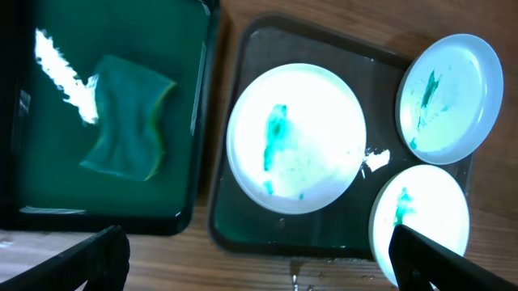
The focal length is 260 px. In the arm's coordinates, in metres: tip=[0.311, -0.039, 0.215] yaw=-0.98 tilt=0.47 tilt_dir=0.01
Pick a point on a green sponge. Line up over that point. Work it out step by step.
Green sponge: at (126, 153)
Going straight down, the gripper lands at: (207, 160)
Offset right in the picture ≈ -0.087 m
Offset up in the picture ≈ 0.010 m
Picture right, in the arm's axes = (cos(yaw), sin(yaw)) = (cos(-0.98), sin(-0.98)) = (0.557, -0.830)
Picture up, in the arm's axes = (-sin(yaw), cos(yaw)) = (0.830, 0.557)
Move = offset right * picture right + offset up * picture up = -0.087 * (0.557, -0.830) + 0.010 * (0.830, 0.557) = (-0.040, 0.078) m
New position = tip + move = (0.311, -0.039) + (-0.040, 0.078) = (0.271, 0.039) m
Distance to move = sqrt((-0.040)^2 + 0.078^2) = 0.088 m
Lined up before moving (within 0.02 m)? 0.088 >= 0.02, so no
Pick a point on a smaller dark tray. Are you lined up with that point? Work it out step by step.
Smaller dark tray: at (324, 234)
Going straight down, the gripper lands at: (207, 160)
Offset right in the picture ≈ 0.163 m
Offset up in the picture ≈ -0.108 m
Picture right, in the arm's axes = (cos(yaw), sin(yaw)) = (cos(-0.98), sin(-0.98)) = (0.557, -0.830)
Picture up, in the arm's axes = (-sin(yaw), cos(yaw)) = (0.830, 0.557)
Move = offset right * picture right + offset up * picture up = 0.163 * (0.557, -0.830) + (-0.108) * (0.830, 0.557) = (0.001, -0.195) m
New position = tip + move = (0.311, -0.039) + (0.001, -0.195) = (0.312, -0.234) m
Distance to move = sqrt(0.001^2 + (-0.195)^2) = 0.195 m
Lined up (within 0.02 m)? 0.195 >= 0.02, so no
